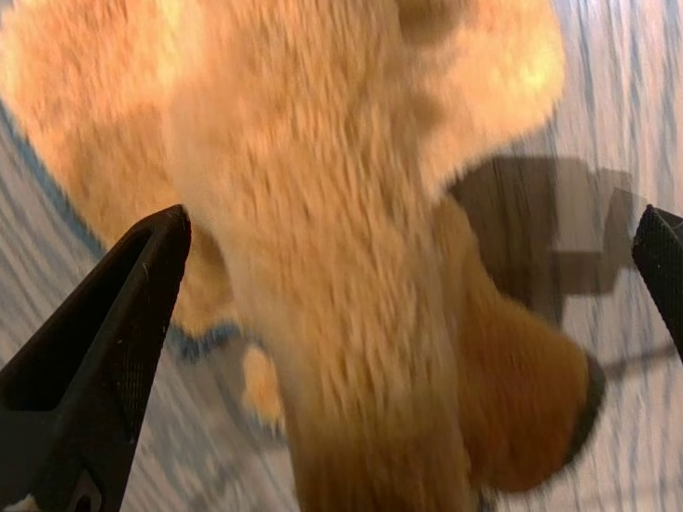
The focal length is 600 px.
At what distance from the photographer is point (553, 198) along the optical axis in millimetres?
135

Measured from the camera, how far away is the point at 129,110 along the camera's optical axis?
119mm

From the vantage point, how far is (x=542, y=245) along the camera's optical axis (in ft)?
0.465

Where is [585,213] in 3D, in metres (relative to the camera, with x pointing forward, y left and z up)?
(0.137, -0.057, 0.010)

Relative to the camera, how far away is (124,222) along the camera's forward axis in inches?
5.28

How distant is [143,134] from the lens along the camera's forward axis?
122mm

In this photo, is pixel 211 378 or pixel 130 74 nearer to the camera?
pixel 130 74

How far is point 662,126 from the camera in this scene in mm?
126

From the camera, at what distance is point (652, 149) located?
0.129m

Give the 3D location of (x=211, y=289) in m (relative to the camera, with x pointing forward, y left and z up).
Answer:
(0.143, 0.031, -0.008)

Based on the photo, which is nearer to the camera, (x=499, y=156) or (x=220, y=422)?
(x=499, y=156)

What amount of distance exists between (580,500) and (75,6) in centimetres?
19.3

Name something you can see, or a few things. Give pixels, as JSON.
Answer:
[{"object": "cloth", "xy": [331, 198]}]

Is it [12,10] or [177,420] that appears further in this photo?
[177,420]

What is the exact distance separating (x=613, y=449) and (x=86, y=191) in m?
0.162

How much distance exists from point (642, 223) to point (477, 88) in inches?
1.73

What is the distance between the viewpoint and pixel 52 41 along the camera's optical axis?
0.112 metres

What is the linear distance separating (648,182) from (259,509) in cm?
15.1
